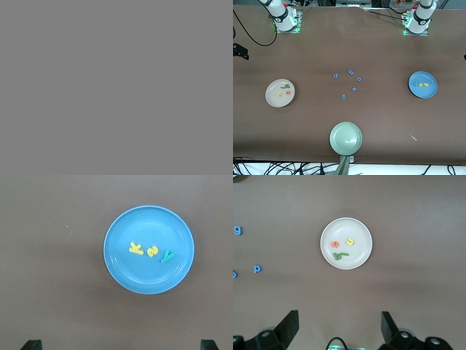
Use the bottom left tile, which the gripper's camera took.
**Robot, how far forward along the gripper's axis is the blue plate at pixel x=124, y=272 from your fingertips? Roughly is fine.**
44 centimeters.

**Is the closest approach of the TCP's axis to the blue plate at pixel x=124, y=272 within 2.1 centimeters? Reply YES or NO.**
NO.

